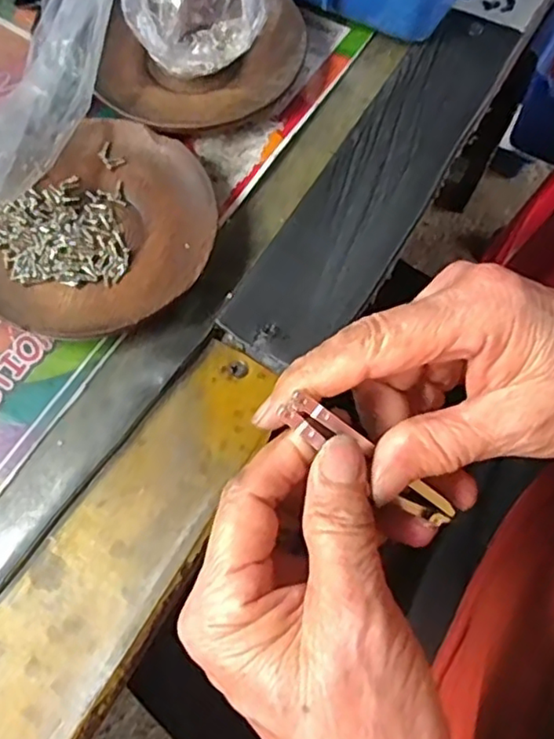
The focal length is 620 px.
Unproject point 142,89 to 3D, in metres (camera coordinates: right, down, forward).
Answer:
(-0.070, -0.146, 0.316)

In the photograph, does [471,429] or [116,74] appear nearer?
[471,429]

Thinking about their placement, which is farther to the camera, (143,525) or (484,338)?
(143,525)

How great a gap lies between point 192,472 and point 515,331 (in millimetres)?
133

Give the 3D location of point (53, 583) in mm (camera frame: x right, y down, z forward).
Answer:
(-86, 81, 236)

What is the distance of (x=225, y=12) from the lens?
327 millimetres

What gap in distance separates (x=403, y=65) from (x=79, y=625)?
30.0 cm

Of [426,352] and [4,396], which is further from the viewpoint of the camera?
[4,396]

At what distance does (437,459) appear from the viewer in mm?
208

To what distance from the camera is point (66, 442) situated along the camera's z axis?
0.829 ft

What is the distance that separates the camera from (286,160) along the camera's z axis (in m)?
0.310

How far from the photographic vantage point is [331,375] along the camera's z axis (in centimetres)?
19.7

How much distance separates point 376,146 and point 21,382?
0.200 metres

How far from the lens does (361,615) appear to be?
17.8 cm

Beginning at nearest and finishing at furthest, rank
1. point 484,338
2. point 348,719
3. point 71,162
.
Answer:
point 348,719 → point 484,338 → point 71,162

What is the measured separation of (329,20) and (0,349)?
250 mm

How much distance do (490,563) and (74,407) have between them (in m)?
0.240

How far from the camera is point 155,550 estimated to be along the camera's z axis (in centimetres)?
24.1

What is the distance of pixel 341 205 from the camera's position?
29.2 centimetres

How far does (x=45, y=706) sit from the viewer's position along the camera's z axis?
221 millimetres

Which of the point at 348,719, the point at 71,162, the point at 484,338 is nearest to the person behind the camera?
the point at 348,719

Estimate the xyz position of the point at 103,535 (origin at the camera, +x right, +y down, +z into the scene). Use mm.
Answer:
(-69, 65, 243)

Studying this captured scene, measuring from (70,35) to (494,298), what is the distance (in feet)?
0.833
